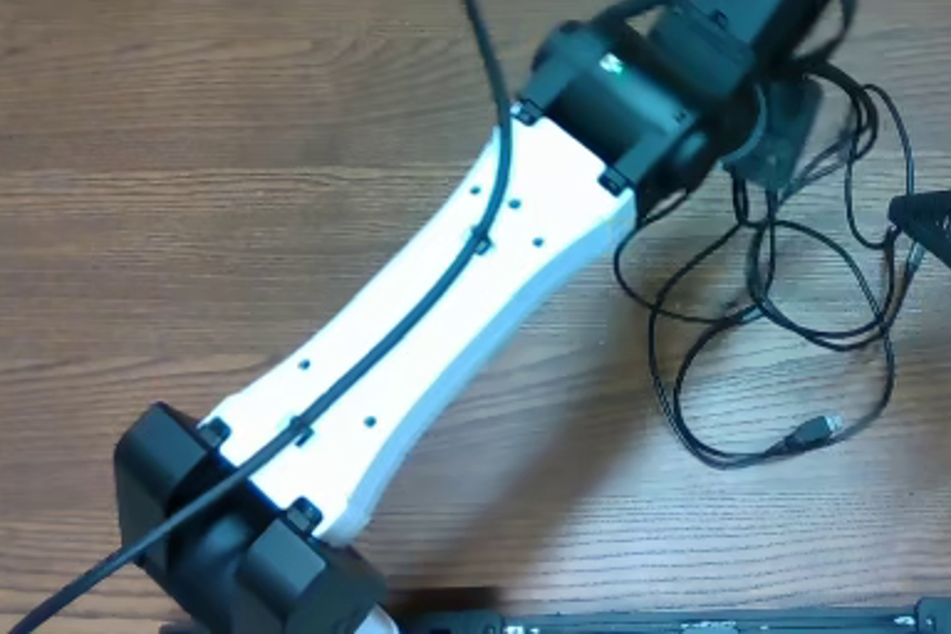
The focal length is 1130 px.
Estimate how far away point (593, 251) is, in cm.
47.1
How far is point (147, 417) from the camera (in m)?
0.407
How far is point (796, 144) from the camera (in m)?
0.626
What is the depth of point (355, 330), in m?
0.425
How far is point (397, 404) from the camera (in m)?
0.416
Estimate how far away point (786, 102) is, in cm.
62.6
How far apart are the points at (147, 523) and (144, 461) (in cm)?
3.5
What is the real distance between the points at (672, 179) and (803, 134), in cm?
17.2
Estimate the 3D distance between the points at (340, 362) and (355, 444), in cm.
3.1
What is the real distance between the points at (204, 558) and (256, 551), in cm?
7.1
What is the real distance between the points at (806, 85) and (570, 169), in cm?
21.6
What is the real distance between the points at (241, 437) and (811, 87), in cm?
35.0
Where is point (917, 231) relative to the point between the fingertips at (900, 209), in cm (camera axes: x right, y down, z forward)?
0.8, 1.3, -1.0
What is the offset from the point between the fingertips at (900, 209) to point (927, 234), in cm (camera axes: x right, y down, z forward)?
1.3, 1.5, -1.4
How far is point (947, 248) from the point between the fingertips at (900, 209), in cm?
4.0
